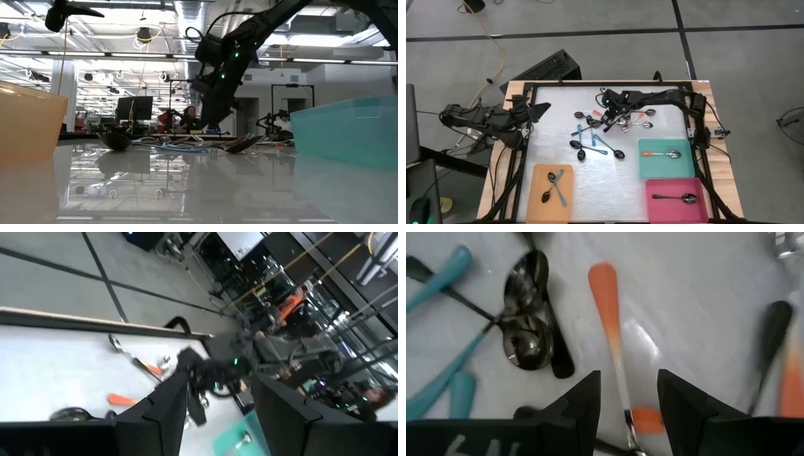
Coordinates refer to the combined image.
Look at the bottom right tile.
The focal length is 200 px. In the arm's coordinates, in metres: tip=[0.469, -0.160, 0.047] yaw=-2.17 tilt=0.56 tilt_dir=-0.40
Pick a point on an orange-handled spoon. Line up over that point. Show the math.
Orange-handled spoon: at (610, 325)
Spot straight below the gripper: (628, 380)
Offset right in the picture ≈ -0.014 m
Offset up in the picture ≈ 0.042 m
Picture right, in the arm's axes = (cos(yaw), sin(yaw)) = (cos(-2.17), sin(-2.17)) = (-0.564, -0.826)
Picture up, in the arm's axes = (-sin(yaw), cos(yaw)) = (0.826, -0.564)
Move = offset right * picture right + offset up * picture up = -0.014 * (-0.564, -0.826) + 0.042 * (0.826, -0.564) = (0.043, -0.012) m
New position = tip + move = (0.469, -0.160) + (0.043, -0.012) = (0.512, -0.172) m
Distance to move = sqrt(0.043^2 + (-0.012)^2) = 0.045 m
Lined up already (within 0.02 m)? 0.045 >= 0.02, so no
